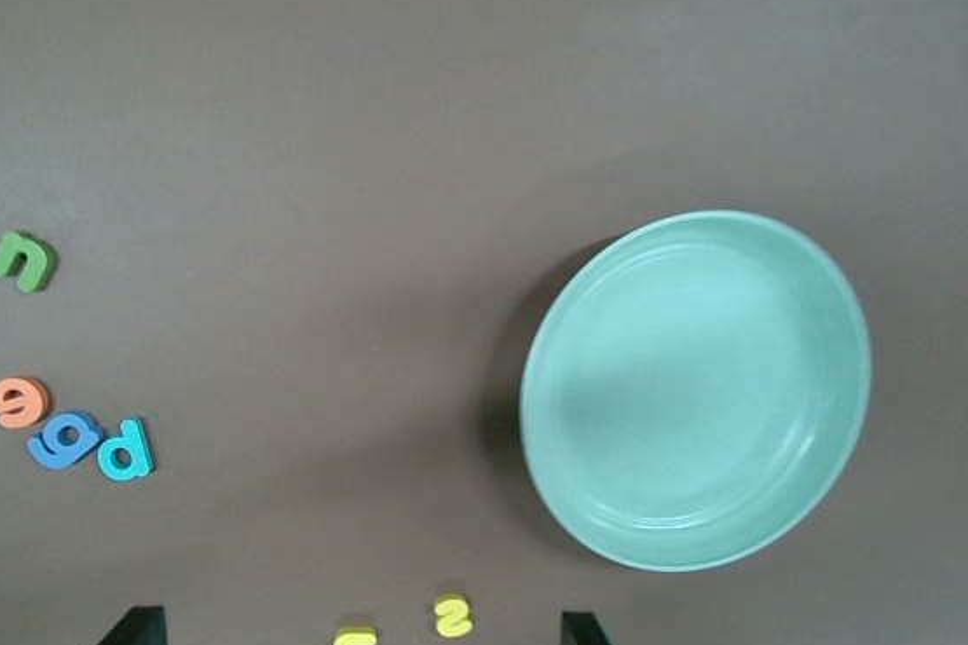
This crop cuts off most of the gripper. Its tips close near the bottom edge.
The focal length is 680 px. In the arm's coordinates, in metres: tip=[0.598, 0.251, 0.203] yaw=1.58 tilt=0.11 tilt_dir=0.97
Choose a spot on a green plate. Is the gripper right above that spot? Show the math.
Green plate: at (695, 389)
Spot straight below the gripper: (354, 421)
Error right in the image ≈ 0.193 m
Error up in the image ≈ 0.013 m
Image right, in the arm's axes = (cos(yaw), sin(yaw)) = (cos(1.58), sin(1.58)) = (-0.009, 1.000)
Image up, in the arm's axes = (-sin(yaw), cos(yaw)) = (-1.000, -0.009)
Move = error right × image right + error up × image up = 0.193 × (-0.009, 1.000) + 0.013 × (-1.000, -0.009) = (-0.015, 0.193) m
Goal = tip + move = (0.598, 0.251) + (-0.015, 0.193) = (0.583, 0.444) m
Length of the move = √((-0.015)² + 0.193²) = 0.194 m
Lined up (within 0.02 m)? 0.194 ≥ 0.02, so no
